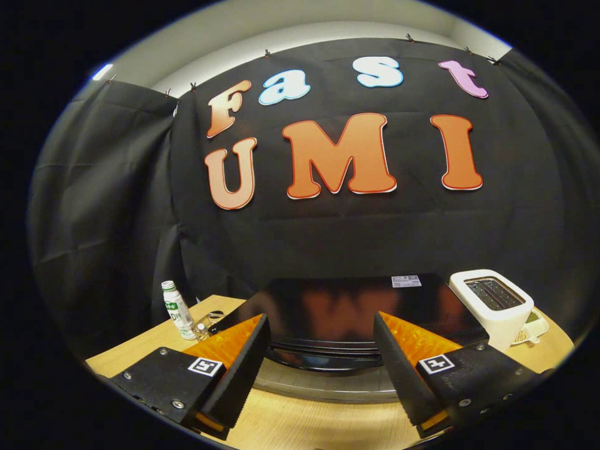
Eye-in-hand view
> Can you tell how far the small white bottle at x=176, y=309 is from the camera?
A) 37.5cm B) 20.0cm
A
> distance from camera to pixel x=466, y=268?
A) 163.6cm B) 24.8cm C) 87.2cm D) 46.5cm
D
> how far pixel x=469, y=250 from the small white bottle at x=176, y=309
A) 41.4cm B) 82.3cm
B
> How far is pixel x=392, y=160 from where the picture was taken?
A) 32.0cm B) 19.2cm C) 88.4cm D) 53.2cm
D
> What is the depth value of pixel x=379, y=162?
A) 54.6cm B) 94.7cm
A
> In the actual world, pixel x=379, y=162 is how far from pixel x=420, y=162?
A) 25.4cm B) 51.1cm C) 102.8cm D) 12.7cm
D
> Guess how far pixel x=431, y=169 is from the lens.
A) 13.3cm B) 20.5cm C) 31.7cm D) 48.9cm
D
> What is the depth value of pixel x=420, y=162?
A) 29.0cm B) 50.0cm C) 9.8cm D) 16.8cm
B
